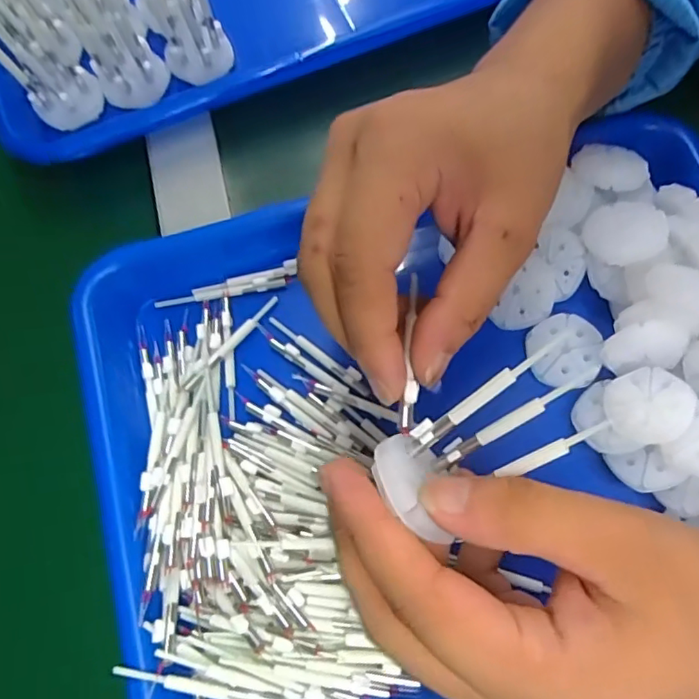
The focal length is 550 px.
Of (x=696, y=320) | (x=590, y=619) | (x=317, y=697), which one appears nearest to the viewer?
(x=590, y=619)

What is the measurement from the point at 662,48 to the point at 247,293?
0.244 metres

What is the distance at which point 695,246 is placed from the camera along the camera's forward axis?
24.9 cm

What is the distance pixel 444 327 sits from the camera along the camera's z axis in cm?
19.2

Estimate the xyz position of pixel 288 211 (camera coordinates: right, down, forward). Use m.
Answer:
(-0.029, -0.070, 0.293)

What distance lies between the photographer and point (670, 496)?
0.230 meters

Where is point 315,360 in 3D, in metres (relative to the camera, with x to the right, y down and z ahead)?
(-0.016, 0.007, 0.283)

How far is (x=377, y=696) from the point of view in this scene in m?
0.215

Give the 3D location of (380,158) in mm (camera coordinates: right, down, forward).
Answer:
(10, -57, 171)

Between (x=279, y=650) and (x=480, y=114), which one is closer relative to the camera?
(x=480, y=114)

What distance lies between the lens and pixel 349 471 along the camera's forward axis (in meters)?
0.171

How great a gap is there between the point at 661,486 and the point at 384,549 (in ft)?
0.494

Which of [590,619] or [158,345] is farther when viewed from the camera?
[158,345]

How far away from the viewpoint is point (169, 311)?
0.303m

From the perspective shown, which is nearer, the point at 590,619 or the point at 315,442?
the point at 590,619

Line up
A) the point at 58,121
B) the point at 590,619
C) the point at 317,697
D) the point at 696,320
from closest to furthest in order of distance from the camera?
the point at 590,619 → the point at 317,697 → the point at 696,320 → the point at 58,121

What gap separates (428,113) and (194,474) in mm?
180

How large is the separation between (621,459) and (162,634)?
0.692 feet

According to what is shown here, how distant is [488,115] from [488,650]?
16.7cm

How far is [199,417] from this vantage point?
0.273 meters

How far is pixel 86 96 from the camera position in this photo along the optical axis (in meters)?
0.347

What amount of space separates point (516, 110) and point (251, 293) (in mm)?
164

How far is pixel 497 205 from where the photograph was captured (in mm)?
192
